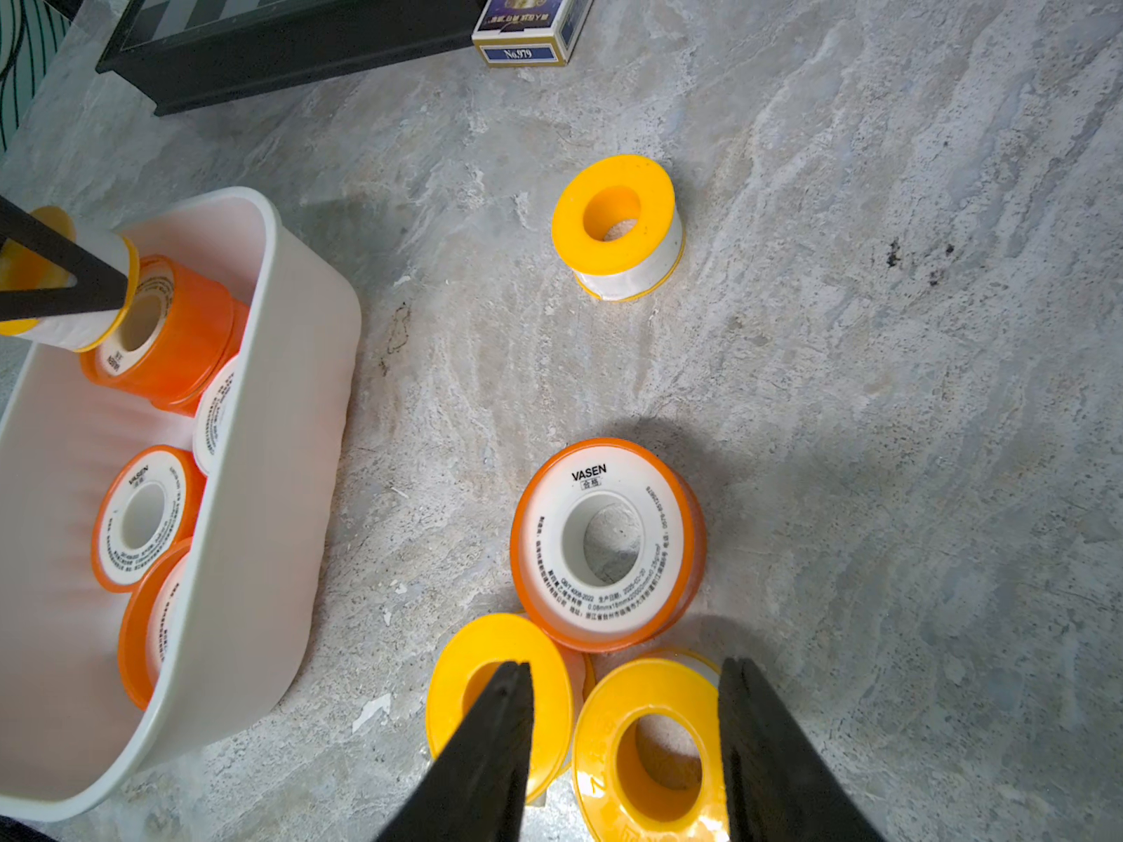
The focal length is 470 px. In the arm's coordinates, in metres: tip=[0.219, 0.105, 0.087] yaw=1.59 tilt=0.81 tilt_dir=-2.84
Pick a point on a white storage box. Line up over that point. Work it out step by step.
White storage box: pixel (55, 706)
Where the gripper would land: (683, 637)
Offset right in the picture ≈ -0.304 m
Offset up in the picture ≈ -0.038 m
Picture right, in the arm's axes = (cos(yaw), sin(yaw)) = (cos(1.59), sin(1.59)) = (-0.019, 1.000)
Picture up, in the arm's axes = (-sin(yaw), cos(yaw)) = (-1.000, -0.019)
Move = offset right × picture right + offset up × picture up = -0.304 × (-0.019, 1.000) + (-0.038) × (-1.000, -0.019) = (0.044, -0.303) m
Target = tip + move = (0.219, 0.105) + (0.044, -0.303) = (0.263, -0.198) m
Distance to move = √(0.044² + (-0.303)²) = 0.306 m
Lined up to begin with (within 0.02 m)? 0.306 ≥ 0.02, so no
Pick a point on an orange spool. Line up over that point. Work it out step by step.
Orange spool: pixel (158, 358)
Where the gripper would land: (683, 637)
Offset right in the picture ≈ -0.246 m
Offset up in the picture ≈ 0.113 m
Picture right, in the arm's axes = (cos(yaw), sin(yaw)) = (cos(1.59), sin(1.59)) = (-0.019, 1.000)
Picture up, in the arm's axes = (-sin(yaw), cos(yaw)) = (-1.000, -0.019)
Move = offset right × picture right + offset up × picture up = -0.246 × (-0.019, 1.000) + 0.113 × (-1.000, -0.019) = (-0.108, -0.248) m
Target = tip + move = (0.219, 0.105) + (-0.108, -0.248) = (0.111, -0.143) m
Distance to move = √((-0.108)² + (-0.248)²) = 0.270 m
Lined up to begin with (within 0.02 m)? 0.270 ≥ 0.02, so no
